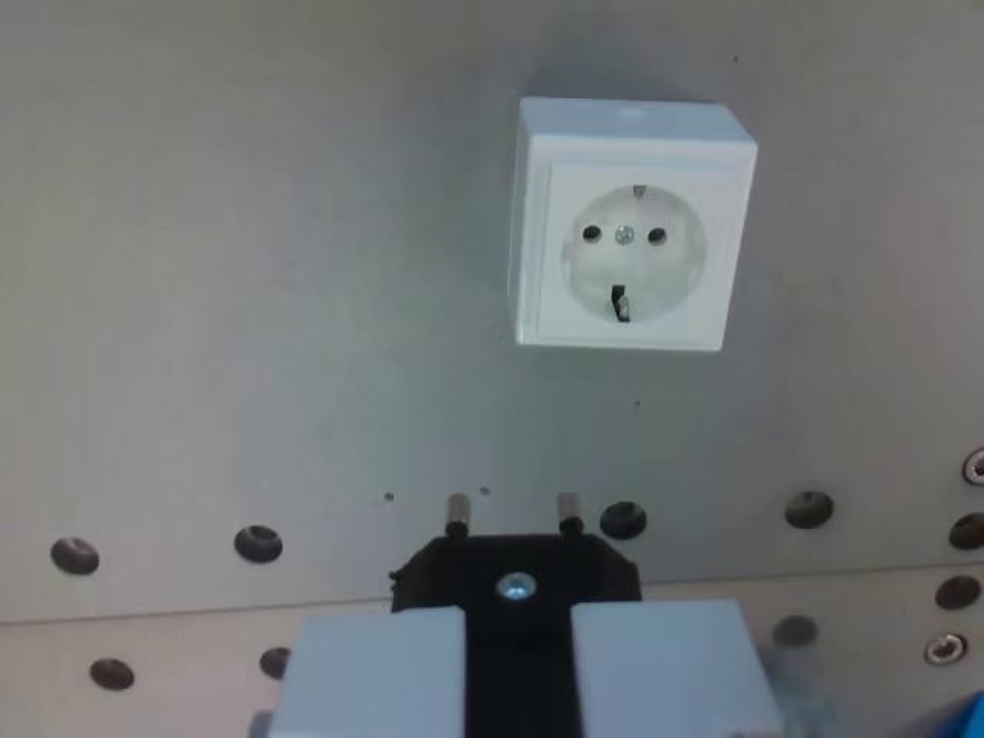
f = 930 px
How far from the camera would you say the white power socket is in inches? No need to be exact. The z-distance from the camera to the white power socket is 10 in.
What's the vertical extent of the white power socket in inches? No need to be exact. The white power socket stands 2 in high.
